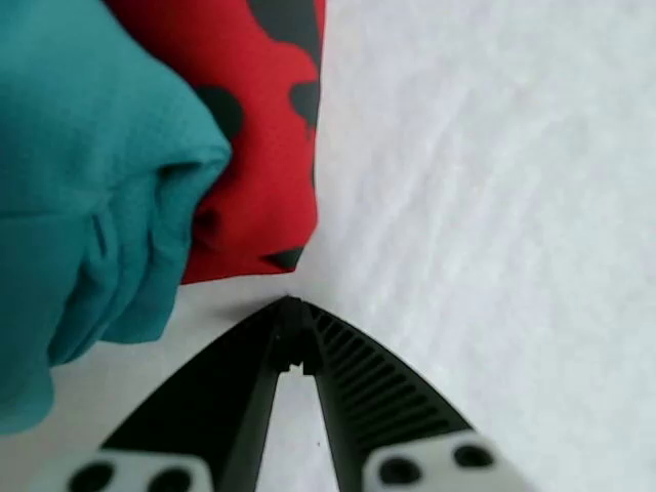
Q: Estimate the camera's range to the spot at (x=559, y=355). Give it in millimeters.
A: Approx. 121 millimeters
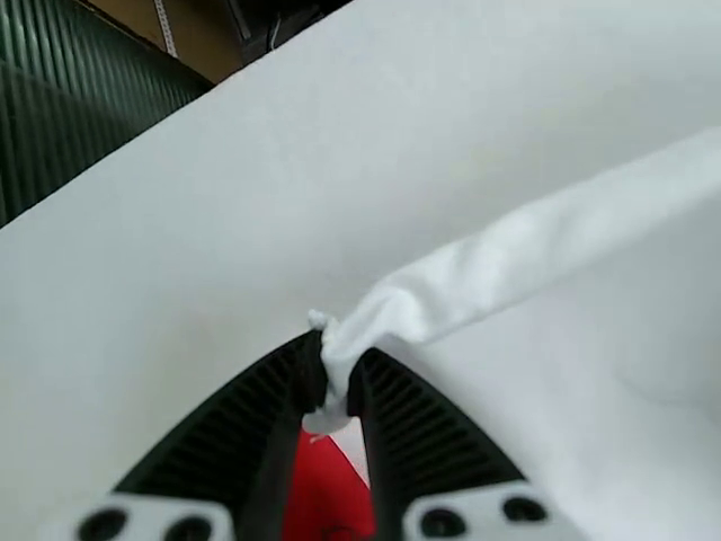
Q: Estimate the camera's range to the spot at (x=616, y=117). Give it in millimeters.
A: Approx. 250 millimeters
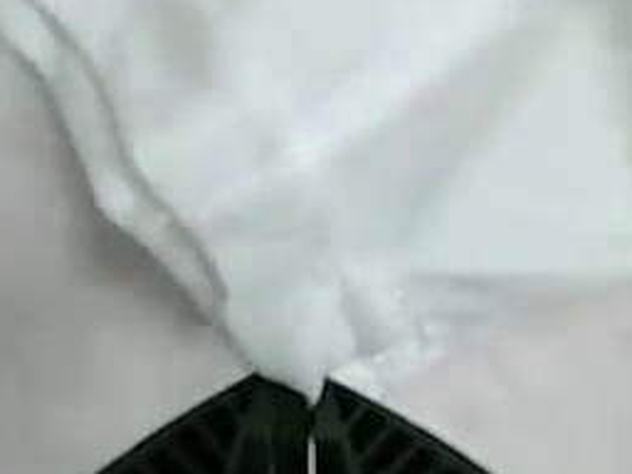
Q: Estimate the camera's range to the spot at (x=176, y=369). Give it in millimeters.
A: Approx. 158 millimeters
